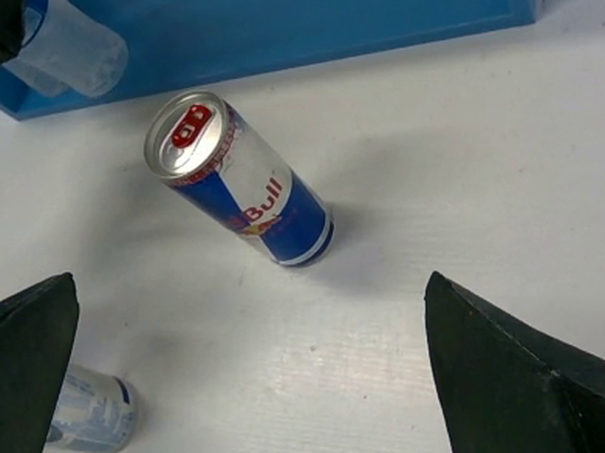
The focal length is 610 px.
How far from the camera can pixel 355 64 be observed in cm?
44.9

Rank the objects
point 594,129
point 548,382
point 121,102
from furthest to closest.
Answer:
1. point 121,102
2. point 594,129
3. point 548,382

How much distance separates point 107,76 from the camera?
1.795 feet

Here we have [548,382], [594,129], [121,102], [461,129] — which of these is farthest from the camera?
[121,102]

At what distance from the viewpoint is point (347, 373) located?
0.358 meters

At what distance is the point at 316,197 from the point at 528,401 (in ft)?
0.979

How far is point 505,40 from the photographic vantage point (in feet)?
1.311

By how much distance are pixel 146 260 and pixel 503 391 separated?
1.293 feet

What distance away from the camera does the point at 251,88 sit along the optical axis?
1.595 ft

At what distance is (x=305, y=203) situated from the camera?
36.4cm

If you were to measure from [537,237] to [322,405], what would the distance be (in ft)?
0.506

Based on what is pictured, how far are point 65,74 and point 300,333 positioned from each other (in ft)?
1.068

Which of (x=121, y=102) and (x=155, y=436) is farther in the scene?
(x=121, y=102)

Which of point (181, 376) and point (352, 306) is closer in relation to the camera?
point (352, 306)

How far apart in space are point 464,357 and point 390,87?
0.331 metres

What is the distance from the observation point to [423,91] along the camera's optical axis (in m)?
0.413

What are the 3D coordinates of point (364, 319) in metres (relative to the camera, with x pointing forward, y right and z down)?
(0.366, 0.037, 0.055)

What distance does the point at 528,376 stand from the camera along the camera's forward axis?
91 millimetres

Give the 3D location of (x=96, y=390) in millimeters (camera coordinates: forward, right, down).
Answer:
(384, -132, 105)

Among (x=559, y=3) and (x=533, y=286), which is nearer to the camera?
(x=533, y=286)

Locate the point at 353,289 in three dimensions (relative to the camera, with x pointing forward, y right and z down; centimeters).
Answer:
(37.7, 3.1, 3.9)

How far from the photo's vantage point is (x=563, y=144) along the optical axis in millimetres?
355

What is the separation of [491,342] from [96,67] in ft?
1.669
